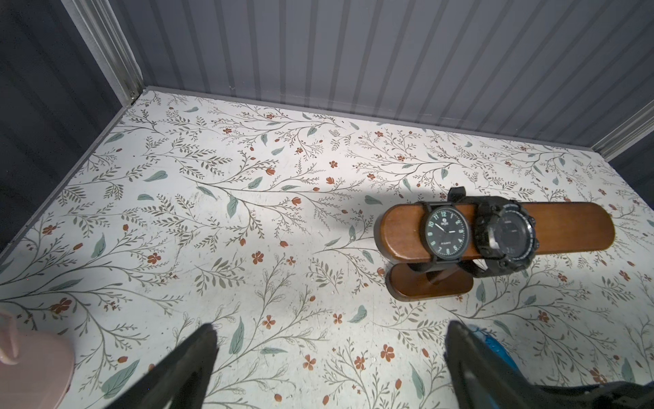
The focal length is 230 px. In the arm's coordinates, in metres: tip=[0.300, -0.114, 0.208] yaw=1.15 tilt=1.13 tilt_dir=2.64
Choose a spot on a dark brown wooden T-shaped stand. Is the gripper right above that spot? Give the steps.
Dark brown wooden T-shaped stand: at (566, 226)
Spot straight below the gripper: (296, 369)
Gap right in the image ≈ 0.237 m
Gap up in the image ≈ 0.099 m
Image right, in the arm's axes = (cos(yaw), sin(yaw)) = (cos(1.15), sin(1.15)) = (0.408, 0.913)
Image up, in the arm's axes = (-sin(yaw), cos(yaw)) = (-0.913, 0.408)
Move = gap right × image right + gap up × image up = 0.237 × (0.408, 0.913) + 0.099 × (-0.913, 0.408) = (0.006, 0.257) m
Target = tip + move = (0.300, -0.114) + (0.006, 0.257) = (0.306, 0.143) m
Distance to move = √(0.006² + 0.257²) = 0.257 m
Lined up (within 0.02 m)? 0.257 ≥ 0.02, so no
